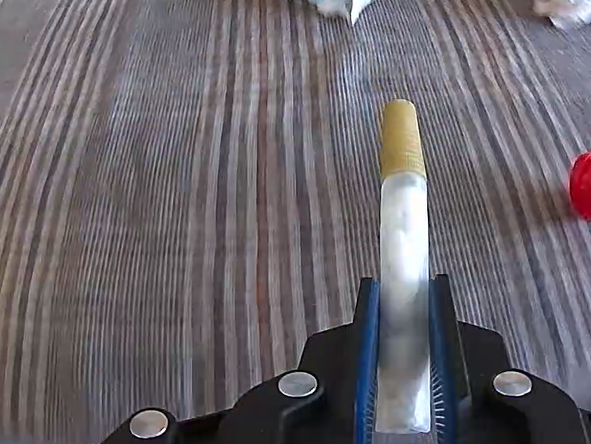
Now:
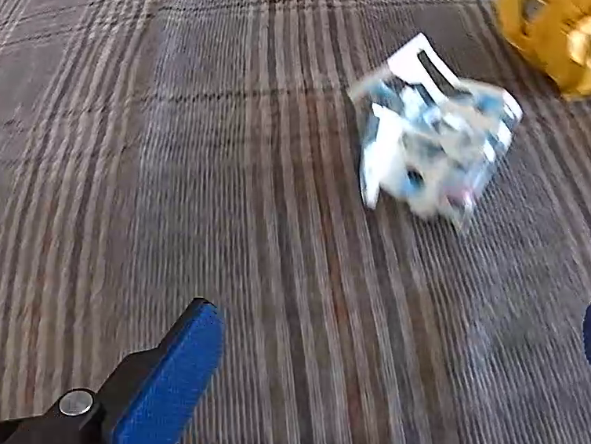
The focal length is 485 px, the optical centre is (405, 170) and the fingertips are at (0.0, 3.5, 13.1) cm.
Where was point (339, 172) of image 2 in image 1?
out of view
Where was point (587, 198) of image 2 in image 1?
[450, 14]
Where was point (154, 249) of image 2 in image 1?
[147, 36]
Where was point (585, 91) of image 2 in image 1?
out of view
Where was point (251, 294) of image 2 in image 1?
[207, 53]
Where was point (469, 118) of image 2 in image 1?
out of view
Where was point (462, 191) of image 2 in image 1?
out of view
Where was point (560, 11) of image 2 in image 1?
out of view
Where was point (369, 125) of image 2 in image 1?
out of view
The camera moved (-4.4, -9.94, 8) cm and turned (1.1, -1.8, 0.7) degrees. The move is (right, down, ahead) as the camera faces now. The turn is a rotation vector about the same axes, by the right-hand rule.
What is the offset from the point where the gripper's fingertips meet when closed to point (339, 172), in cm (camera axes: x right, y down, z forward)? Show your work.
In image 1: out of view, so can't triangulate
Estimated depth ≈ 19.4 cm
Right of the camera = (x - centre x) * depth / focal length = (339 - 405) * 19.4 / 485 = -2.6 cm
Down from the camera = (y - centre y) * depth / focal length = (172 - 170) * 19.4 / 485 = 0.1 cm
Offset = (right, down, depth) - fingertips = (-2.6, 0.1, 19.4) - (0.0, 3.5, 13.1) = (-2.6, -3.4, 6.3) cm
Is that point where the fingertips would close? no
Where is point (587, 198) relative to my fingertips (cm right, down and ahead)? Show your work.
In image 1: (450, 14)
Lens distortion: small
Corrected for the turn = (450, 14) rotated by (-1.1, 1.8, -0.7) degrees = (463, 23)
Disparity in y = 23 - 198 = -175 px
Pixels from centre = 23 - 170 = -147 px
Depth = (focal length * move down - pixels from centre * move ahead) / disparity = (485 * (-9.94) - (-147) * 8) / (-175) = (-4820.9 - (-1176)) / (-175) = -3644.9 / (-175) = 20.8 cm
Right of the camera ≈ 8.2 cm
Down from the camera ≈ 1.2 cm
Offset = (right, down, depth) - fingertips = (8.2, 1.2, 20.8) - (0.0, 3.5, 13.1) = (8.2, -2.3, 7.7) cm
Is that point where the fingertips would close? no
